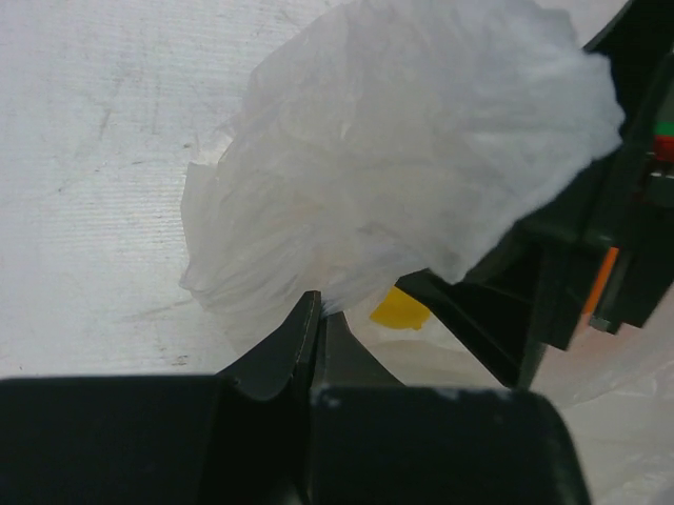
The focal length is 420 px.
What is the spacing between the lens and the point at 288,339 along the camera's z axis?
10.0 cm

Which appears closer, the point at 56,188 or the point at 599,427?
the point at 56,188

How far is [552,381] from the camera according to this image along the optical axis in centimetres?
30.6

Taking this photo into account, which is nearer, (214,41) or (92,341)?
(92,341)

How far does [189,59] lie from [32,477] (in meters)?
0.275

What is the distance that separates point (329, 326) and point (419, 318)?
0.178 metres

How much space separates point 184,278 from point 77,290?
6.0 cm

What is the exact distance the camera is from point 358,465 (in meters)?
0.029

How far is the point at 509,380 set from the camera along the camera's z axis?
0.149m

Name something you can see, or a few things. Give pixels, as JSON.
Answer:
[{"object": "plastic bag", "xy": [399, 147]}]

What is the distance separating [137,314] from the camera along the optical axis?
0.245m

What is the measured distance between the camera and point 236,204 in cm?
23.6

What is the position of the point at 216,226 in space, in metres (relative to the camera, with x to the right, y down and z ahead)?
(-0.070, -0.018, 0.244)

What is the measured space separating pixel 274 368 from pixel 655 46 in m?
0.171

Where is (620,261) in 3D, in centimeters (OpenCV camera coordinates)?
(8.9, 0.1, 12.8)

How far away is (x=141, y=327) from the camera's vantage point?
0.806 ft

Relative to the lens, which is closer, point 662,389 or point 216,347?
point 216,347

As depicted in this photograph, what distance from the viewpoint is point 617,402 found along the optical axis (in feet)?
1.052
